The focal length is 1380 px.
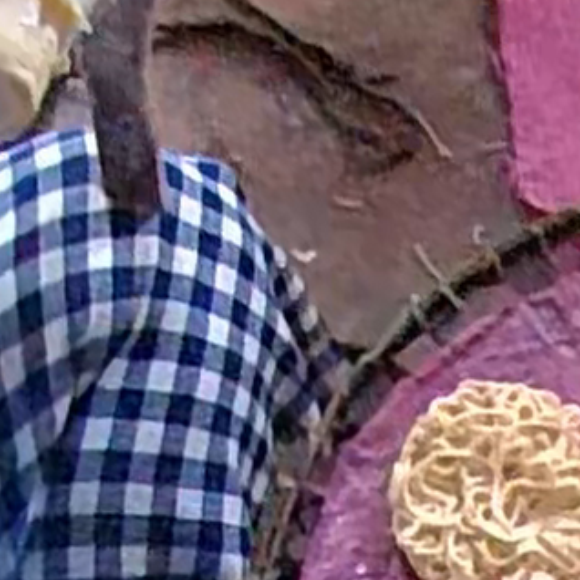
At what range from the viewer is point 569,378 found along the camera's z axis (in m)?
0.480

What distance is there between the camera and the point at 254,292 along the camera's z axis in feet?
1.851

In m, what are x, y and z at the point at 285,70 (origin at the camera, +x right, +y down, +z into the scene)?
(-0.002, -0.133, 0.842)

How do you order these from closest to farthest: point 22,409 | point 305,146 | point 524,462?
point 524,462 < point 22,409 < point 305,146

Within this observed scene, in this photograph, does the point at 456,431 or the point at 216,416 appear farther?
the point at 216,416

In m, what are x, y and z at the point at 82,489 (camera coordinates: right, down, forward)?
(-0.075, 0.073, 0.510)

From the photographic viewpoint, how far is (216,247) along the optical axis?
553 millimetres

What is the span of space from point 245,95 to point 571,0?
204mm

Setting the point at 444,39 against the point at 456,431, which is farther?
the point at 444,39

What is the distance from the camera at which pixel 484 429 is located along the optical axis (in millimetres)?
465

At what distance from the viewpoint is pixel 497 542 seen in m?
0.445

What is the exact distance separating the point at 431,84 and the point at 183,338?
0.350m

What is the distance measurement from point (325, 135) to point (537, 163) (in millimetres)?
125

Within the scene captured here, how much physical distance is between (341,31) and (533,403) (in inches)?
17.63

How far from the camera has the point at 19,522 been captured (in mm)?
506

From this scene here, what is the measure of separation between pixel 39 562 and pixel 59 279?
103 mm

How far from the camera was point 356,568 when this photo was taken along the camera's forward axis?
1.488 ft

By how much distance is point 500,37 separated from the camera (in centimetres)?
82.0

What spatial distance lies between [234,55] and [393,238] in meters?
0.164

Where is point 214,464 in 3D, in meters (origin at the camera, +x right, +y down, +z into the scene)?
(-0.028, 0.066, 0.525)

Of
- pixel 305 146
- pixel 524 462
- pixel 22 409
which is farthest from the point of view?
pixel 305 146

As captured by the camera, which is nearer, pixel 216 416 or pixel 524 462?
pixel 524 462

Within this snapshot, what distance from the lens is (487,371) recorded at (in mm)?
484
